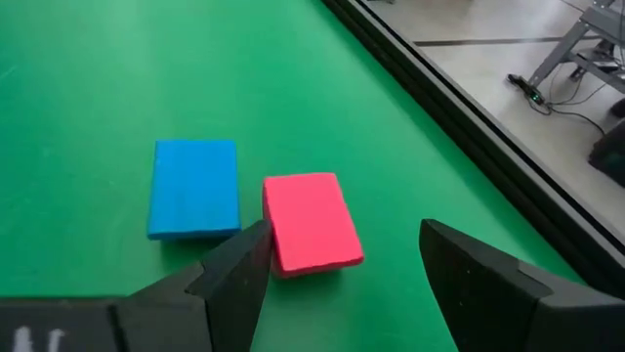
Prompt: After turning this image 90 degrees to the right, is the blue block located at (193, 189) in the top or bottom half?
Response: top

Prompt: Which way would a fan aimed from the blue block located at (193, 189) at the pink block located at (311, 222) push the air, right or left as seen by the camera?
Response: right

